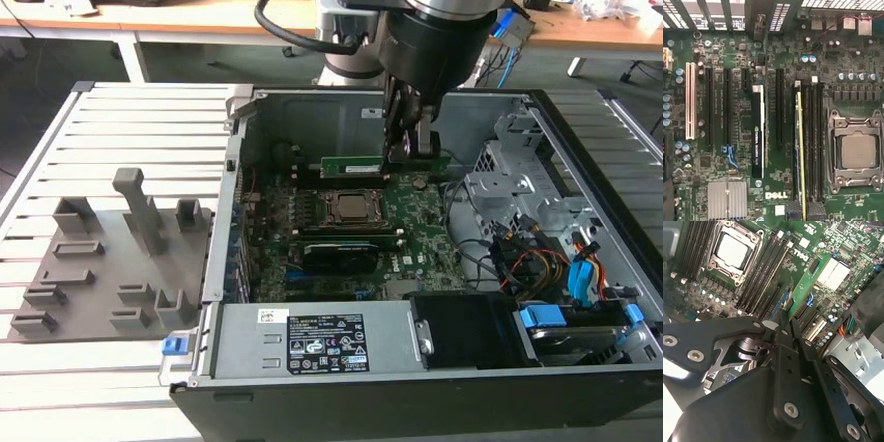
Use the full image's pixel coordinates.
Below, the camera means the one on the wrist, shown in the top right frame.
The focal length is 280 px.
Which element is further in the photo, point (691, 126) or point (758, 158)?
point (691, 126)

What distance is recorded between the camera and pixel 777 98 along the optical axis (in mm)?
335

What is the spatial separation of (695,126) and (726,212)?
0.104 metres

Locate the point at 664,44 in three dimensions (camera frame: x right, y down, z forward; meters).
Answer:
(-0.125, -0.076, 0.328)

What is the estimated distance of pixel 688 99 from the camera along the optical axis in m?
0.315

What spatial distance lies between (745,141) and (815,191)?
10.4 centimetres

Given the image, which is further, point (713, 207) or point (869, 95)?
point (869, 95)

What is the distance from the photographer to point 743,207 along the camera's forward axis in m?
0.326

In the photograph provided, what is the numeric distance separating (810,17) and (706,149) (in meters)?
0.197

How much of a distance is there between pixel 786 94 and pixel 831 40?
3.32 inches

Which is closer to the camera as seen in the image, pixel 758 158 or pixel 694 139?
pixel 758 158

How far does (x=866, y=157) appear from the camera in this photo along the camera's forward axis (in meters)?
0.342

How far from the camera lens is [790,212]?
15.1 cm

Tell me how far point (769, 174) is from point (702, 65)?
14.8cm

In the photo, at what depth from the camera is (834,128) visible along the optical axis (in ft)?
1.116

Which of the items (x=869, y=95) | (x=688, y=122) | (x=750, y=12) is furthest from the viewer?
(x=869, y=95)

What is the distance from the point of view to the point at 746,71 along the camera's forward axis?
0.328 meters

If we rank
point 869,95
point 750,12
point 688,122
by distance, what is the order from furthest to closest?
point 869,95
point 688,122
point 750,12

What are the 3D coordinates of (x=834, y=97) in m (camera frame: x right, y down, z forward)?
(0.075, -0.016, 0.340)

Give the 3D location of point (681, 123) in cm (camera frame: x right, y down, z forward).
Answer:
(-10.4, 1.5, 32.7)

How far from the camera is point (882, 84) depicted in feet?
1.155

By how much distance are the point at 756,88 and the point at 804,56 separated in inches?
3.60

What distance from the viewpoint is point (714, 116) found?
332 millimetres
